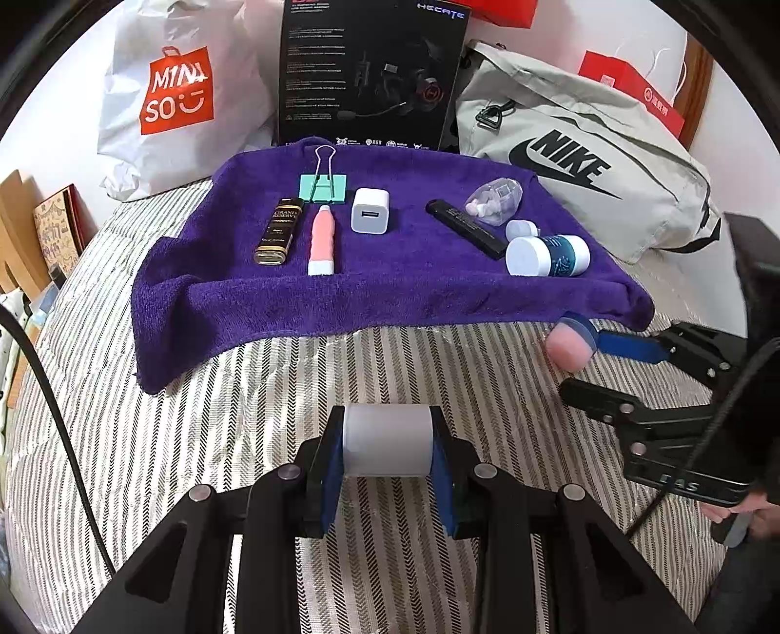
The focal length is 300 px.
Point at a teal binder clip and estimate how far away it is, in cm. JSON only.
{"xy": [323, 183], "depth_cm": 23.3}
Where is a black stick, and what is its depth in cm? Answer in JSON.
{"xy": [466, 227], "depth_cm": 22.6}
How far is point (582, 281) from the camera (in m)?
0.171
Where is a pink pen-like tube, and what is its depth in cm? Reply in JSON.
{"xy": [323, 242], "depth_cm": 19.0}
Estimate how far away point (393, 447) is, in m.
0.099
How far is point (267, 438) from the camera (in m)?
0.129
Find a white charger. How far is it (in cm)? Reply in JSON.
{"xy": [371, 211], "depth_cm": 20.5}
